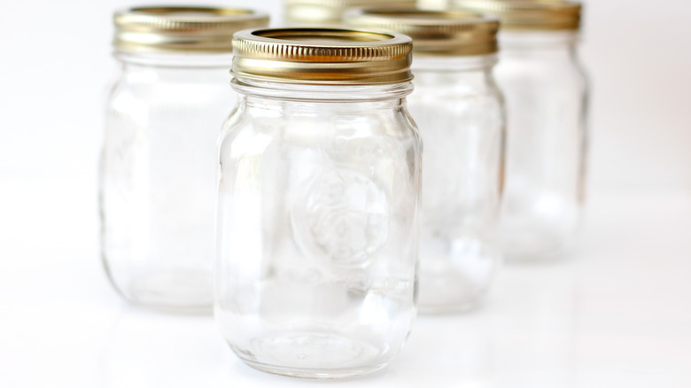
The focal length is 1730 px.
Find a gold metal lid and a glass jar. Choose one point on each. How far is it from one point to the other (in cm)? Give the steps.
Gold metal lid: at (322, 56), depth ≈ 66.2 cm
Glass jar: at (319, 201), depth ≈ 71.0 cm
Difference in the image plane ≈ 5.6 cm
Depth difference = 71.0 − 66.2 = 4.8 cm
Straight-line distance = √(difference in the image plane² + depth difference²) = √(5.6² + 4.8²) = 7.4 cm
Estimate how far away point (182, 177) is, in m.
0.789
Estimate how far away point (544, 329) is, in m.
0.777
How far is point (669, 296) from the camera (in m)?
0.835
